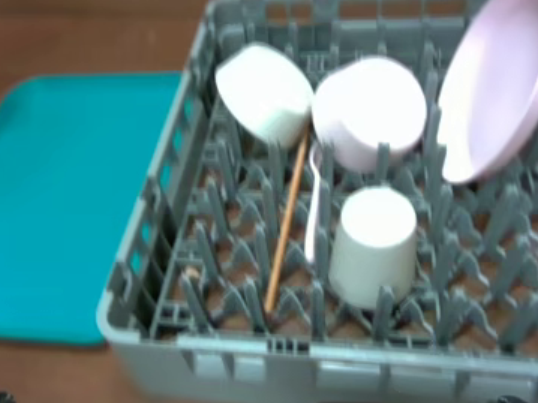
Q: At what distance from the camera does the small white cup near [264, 87] appear? Roughly is fine.
A: around 488 millimetres
Q: Judging by the image, how wide do you think the small white cup near [264, 87] is? Roughly is fine.
A: around 109 millimetres
